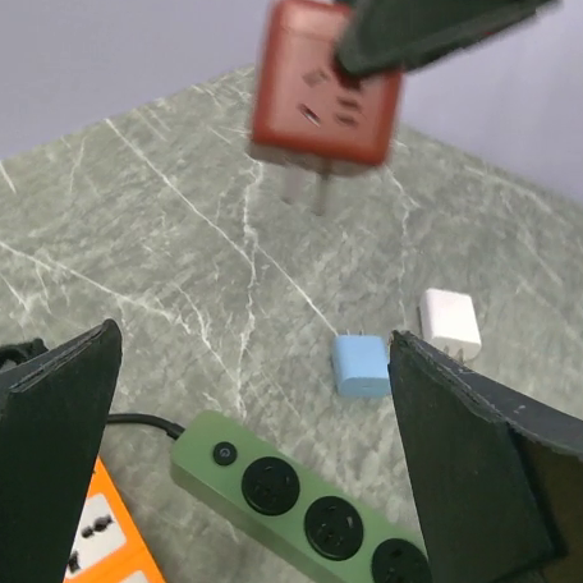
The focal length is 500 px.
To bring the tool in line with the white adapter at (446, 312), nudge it right.
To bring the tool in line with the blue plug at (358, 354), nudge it right.
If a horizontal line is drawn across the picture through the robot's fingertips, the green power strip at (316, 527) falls below it.
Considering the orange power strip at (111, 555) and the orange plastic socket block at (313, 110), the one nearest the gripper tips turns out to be the orange plastic socket block.
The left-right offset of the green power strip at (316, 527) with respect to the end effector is 3.2 centimeters to the right.
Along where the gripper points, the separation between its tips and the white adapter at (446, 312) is 18.3 centimeters.
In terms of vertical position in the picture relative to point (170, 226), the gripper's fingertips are further down.
